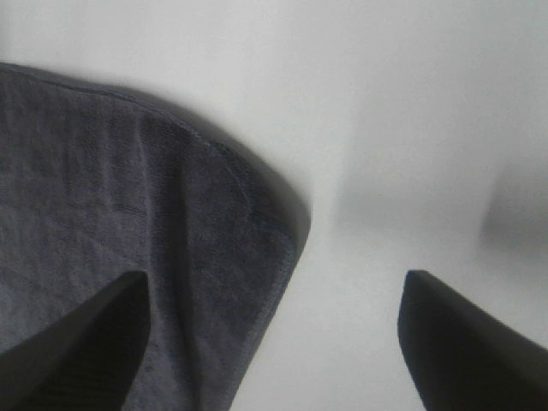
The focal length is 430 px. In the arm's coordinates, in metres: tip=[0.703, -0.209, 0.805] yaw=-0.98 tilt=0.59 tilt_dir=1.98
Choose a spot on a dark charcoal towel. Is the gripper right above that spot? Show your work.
Dark charcoal towel: pixel (113, 188)
Spot straight below the gripper: (364, 230)
Offset right in the image ~ -0.156 m
Offset up in the image ~ -0.005 m (measured parallel to the ground, though from here the point appears above the landing spot)
Image right, in the arm's axes = (cos(yaw), sin(yaw)) = (cos(-0.98), sin(-0.98)) = (0.557, -0.830)
Image up, in the arm's axes = (-sin(yaw), cos(yaw)) = (0.830, 0.557)
Move = offset right * image right + offset up * image up = -0.156 * (0.557, -0.830) + (-0.005) * (0.830, 0.557) = (-0.091, 0.127) m
Target = tip + move = (0.703, -0.209) + (-0.091, 0.127) = (0.612, -0.082) m
Length of the move = sqrt((-0.091)**2 + 0.127**2) = 0.156 m
Lined up (within 0.02 m)? 0.156 >= 0.02, so no
